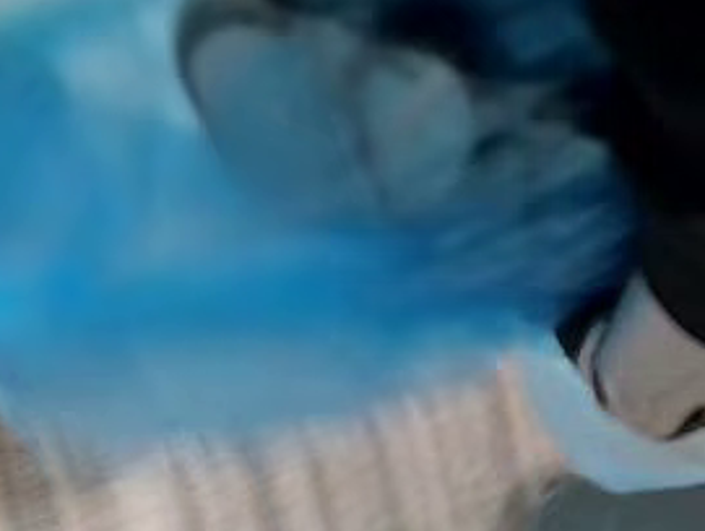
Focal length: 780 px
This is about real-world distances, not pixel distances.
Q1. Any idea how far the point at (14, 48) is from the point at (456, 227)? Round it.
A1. 0.05 m

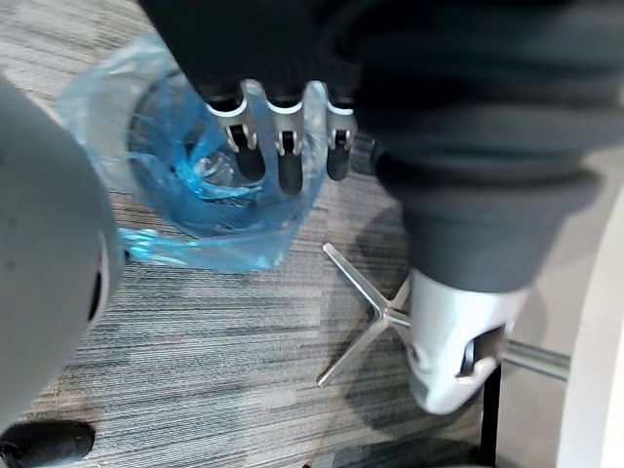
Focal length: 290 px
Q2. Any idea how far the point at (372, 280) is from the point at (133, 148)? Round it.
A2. 0.59 m

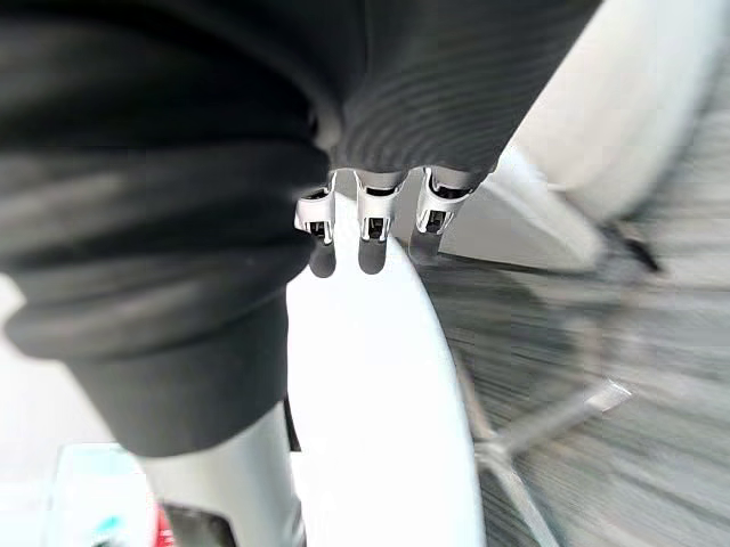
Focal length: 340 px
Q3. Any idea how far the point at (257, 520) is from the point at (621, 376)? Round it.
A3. 0.66 m

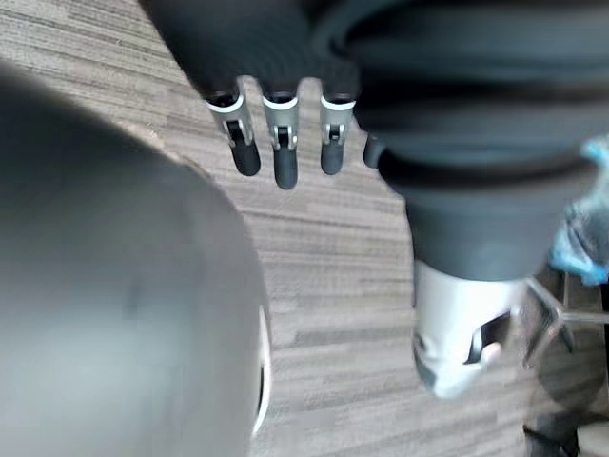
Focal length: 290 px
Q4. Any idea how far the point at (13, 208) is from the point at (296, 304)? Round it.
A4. 0.61 m

